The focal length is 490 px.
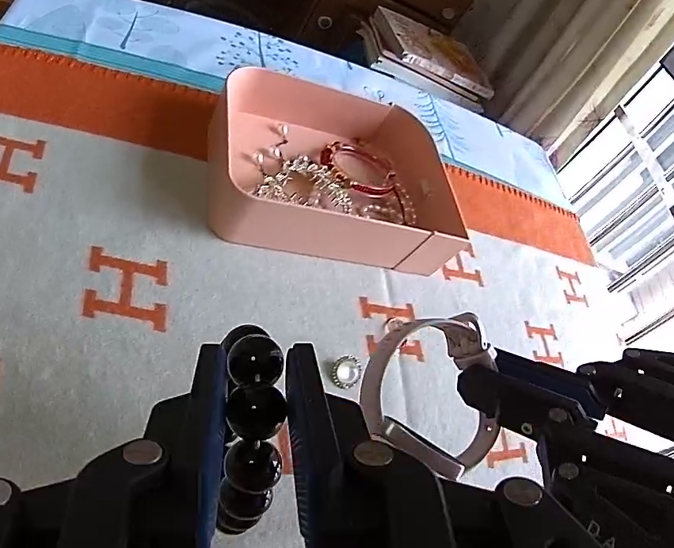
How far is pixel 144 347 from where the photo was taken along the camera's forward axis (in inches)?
9.39

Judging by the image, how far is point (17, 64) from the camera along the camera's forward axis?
278 millimetres

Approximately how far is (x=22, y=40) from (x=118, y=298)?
9.52 inches

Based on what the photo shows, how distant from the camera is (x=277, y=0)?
122.8cm

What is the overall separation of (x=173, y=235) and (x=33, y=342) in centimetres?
10.7

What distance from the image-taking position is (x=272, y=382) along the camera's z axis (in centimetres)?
12.1

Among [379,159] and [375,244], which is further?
[379,159]

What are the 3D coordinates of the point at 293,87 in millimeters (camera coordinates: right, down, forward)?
(-30, -141, 350)

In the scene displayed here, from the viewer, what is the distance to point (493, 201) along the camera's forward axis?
1.583 ft

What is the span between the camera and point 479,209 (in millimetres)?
459

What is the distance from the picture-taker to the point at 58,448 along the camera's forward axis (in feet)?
0.626

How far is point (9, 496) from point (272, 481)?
68 mm

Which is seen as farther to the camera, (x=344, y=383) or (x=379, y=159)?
(x=379, y=159)

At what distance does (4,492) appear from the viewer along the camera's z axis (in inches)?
2.36

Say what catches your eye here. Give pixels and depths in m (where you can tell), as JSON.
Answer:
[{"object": "black bead bracelet", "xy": [253, 403]}, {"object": "round pearl brooch", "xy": [344, 371], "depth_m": 0.290}, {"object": "pink tray", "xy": [306, 240], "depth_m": 0.308}]

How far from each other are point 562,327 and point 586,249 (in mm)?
159

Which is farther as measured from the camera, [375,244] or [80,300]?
[375,244]

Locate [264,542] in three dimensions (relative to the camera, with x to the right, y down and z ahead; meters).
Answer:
(-0.031, 0.136, 0.219)
